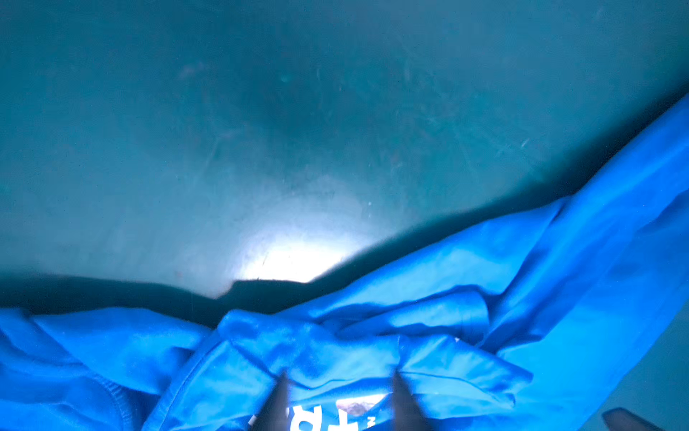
The real-world distance between the point at (225, 39) and the point at (60, 192) is approximately 4.6 inches.
The real-world distance between the point at (319, 378) and the point at (487, 405) is approximately 5.6 inches.
The real-world distance between the point at (421, 100) and the point at (501, 221) is approximately 3.7 inches.
The estimated depth of the point at (487, 405) from the camera is 7.5 inches.
The distance between the camera and the point at (501, 221) comes out to 6.5 inches.
The photo places the point at (225, 39) at a depth of 4.5 inches.
The point at (421, 100) sits 5.5 inches from the camera.
